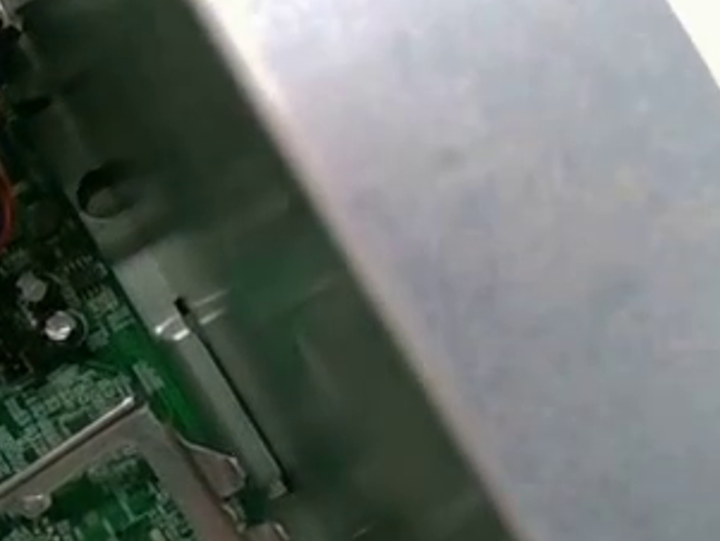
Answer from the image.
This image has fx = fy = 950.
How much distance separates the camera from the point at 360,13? 4.0 centimeters
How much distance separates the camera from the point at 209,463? 17.4 centimeters
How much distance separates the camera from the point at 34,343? 16.9 centimeters
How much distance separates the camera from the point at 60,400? 17.0 centimeters
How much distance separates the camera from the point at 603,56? 4.2 centimeters
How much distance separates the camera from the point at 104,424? 16.9 centimeters
